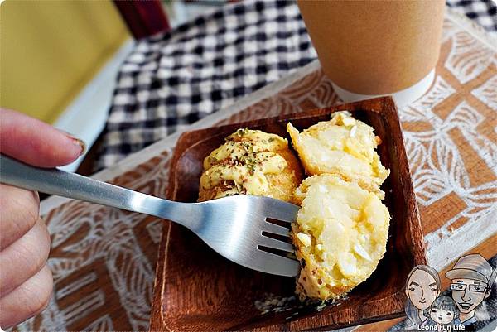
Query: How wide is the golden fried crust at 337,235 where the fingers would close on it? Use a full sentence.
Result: A grasp on the golden fried crust at 337,235 requires a jaw opening of about 35 mm.
